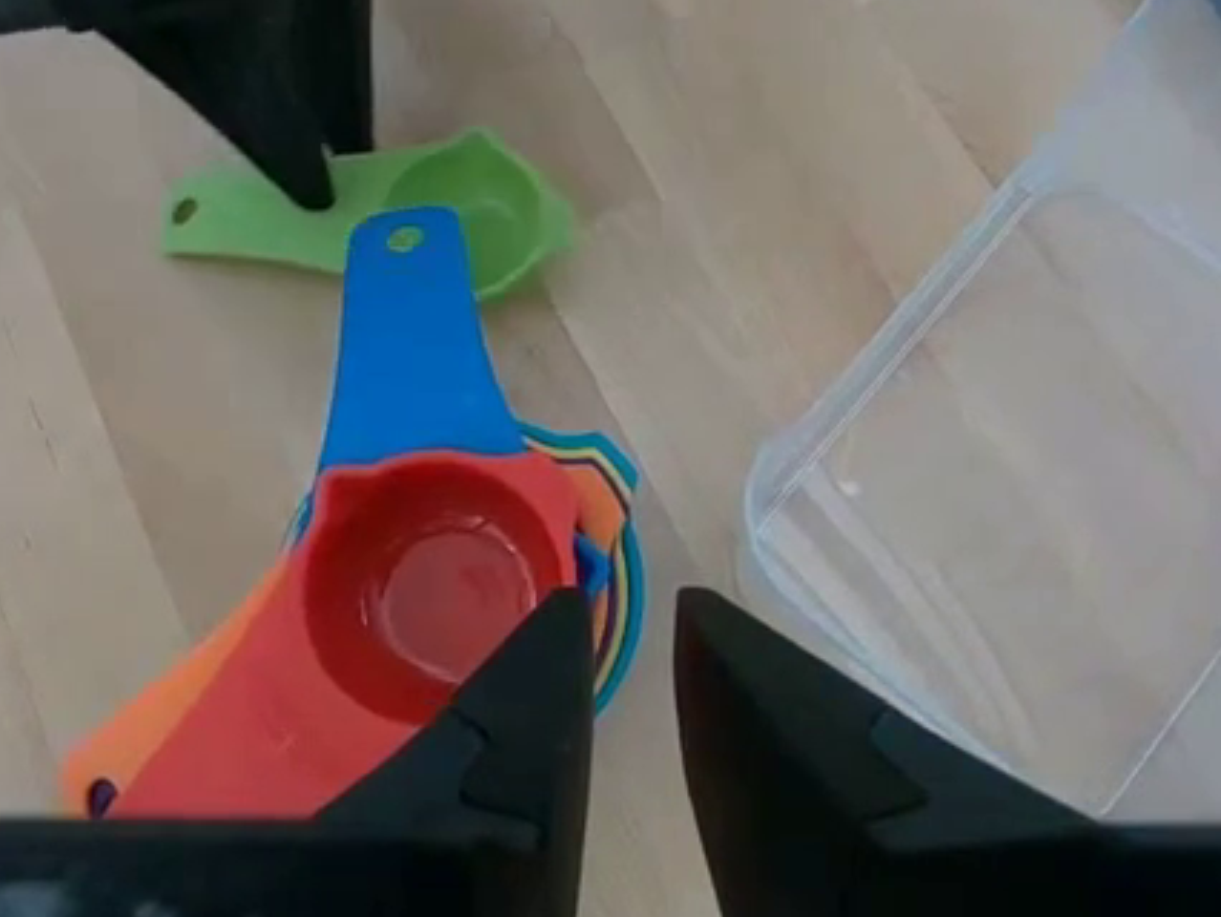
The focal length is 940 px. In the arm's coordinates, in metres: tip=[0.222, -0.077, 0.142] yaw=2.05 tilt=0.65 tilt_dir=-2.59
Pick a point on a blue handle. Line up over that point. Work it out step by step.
Blue handle: at (399, 359)
Where the gripper would land: (621, 715)
Error right in the image ≈ -0.049 m
Error up in the image ≈ 0.076 m
Image right, in the arm's axes = (cos(yaw), sin(yaw)) = (cos(2.05), sin(2.05)) = (-0.461, 0.887)
Image up, in the arm's axes = (-sin(yaw), cos(yaw)) = (-0.887, -0.461)
Move = error right · image right + error up · image up = -0.049 · (-0.461, 0.887) + 0.076 · (-0.887, -0.461) = (-0.045, -0.078) m
Target = tip + move = (0.222, -0.077) + (-0.045, -0.078) = (0.177, -0.155) m
Length of the move = √((-0.045)² + (-0.078)²) = 0.090 m
Lined up before moving (within 0.02 m)? 0.090 ≥ 0.02, so no
